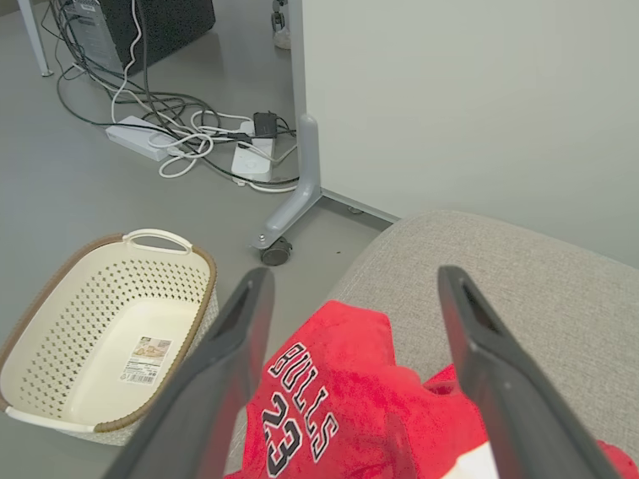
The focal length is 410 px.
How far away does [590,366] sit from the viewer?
0.28 meters

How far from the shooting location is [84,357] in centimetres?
70.7

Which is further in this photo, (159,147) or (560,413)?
(159,147)

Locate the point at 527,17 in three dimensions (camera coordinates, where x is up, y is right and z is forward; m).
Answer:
(0.277, 0.256, 0.489)

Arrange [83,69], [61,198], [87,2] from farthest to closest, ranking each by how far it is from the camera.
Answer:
[83,69], [87,2], [61,198]

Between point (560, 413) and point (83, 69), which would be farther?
point (83, 69)

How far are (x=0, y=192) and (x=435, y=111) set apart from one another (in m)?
1.01

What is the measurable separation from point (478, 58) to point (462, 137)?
12.1cm

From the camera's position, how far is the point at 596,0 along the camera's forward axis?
43.8cm

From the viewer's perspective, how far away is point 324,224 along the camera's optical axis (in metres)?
0.91

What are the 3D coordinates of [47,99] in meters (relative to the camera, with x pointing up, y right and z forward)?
(0.432, -0.832, 1.354)

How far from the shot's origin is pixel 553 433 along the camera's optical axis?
0.06m

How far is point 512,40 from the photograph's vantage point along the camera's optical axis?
51.4 centimetres

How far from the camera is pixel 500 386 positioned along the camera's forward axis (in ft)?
0.22

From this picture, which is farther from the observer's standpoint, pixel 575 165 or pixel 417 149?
pixel 417 149

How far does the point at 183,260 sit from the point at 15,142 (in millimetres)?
809

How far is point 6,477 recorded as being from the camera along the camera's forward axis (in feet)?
1.96

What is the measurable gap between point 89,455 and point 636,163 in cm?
87.0

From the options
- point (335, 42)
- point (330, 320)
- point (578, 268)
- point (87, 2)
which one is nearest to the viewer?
point (330, 320)

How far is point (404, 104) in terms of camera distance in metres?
0.66

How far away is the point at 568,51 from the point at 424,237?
12.35 inches

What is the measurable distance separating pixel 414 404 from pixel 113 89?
1496mm

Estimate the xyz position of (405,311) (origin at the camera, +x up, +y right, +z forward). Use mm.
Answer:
(-60, 72, 340)
